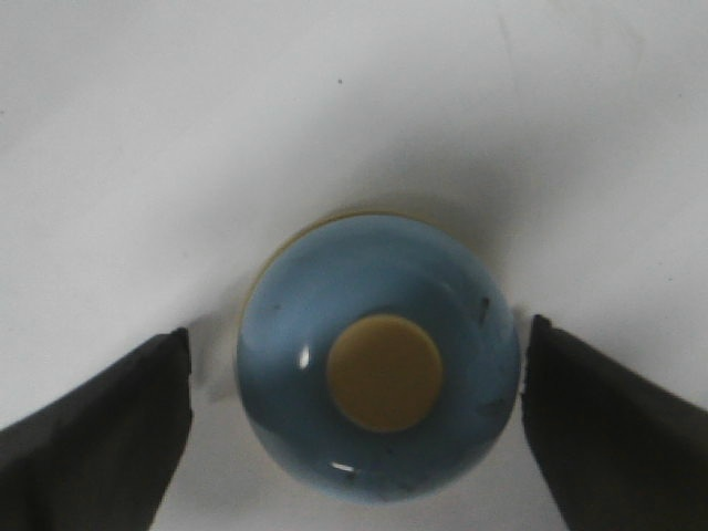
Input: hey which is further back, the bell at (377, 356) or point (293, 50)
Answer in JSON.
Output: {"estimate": "point (293, 50)"}
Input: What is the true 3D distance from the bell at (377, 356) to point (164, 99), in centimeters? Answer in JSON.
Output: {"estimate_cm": 8.8}
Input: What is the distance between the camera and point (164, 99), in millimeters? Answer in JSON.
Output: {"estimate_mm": 137}
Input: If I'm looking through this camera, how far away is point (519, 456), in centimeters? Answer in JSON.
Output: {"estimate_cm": 13.0}
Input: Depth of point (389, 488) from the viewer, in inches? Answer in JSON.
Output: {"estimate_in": 3.8}
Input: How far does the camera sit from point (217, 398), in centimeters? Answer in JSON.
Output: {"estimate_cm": 13.1}
